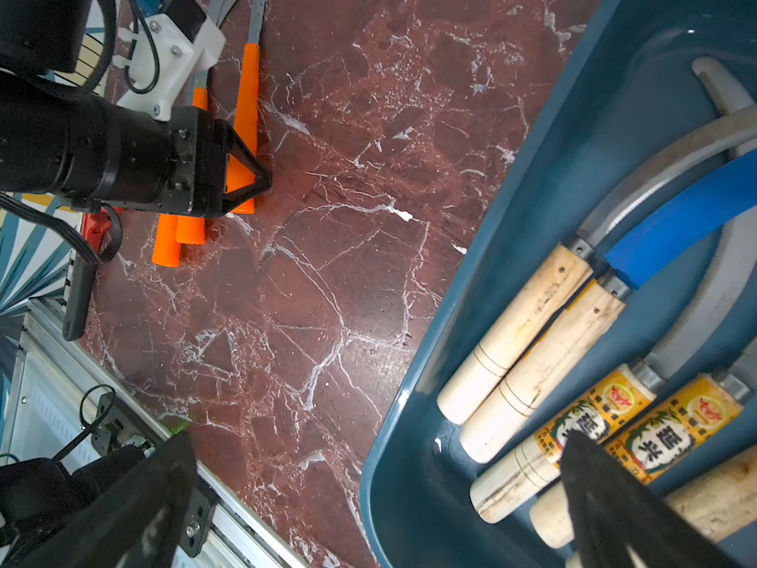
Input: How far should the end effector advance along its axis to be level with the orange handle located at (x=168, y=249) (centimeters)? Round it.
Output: 26 cm
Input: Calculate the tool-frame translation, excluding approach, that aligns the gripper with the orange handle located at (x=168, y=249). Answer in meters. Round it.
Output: left: 0.21 m, then down: 0.08 m
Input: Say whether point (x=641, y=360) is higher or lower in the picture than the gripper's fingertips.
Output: higher
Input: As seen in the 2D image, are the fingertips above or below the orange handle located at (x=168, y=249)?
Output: below
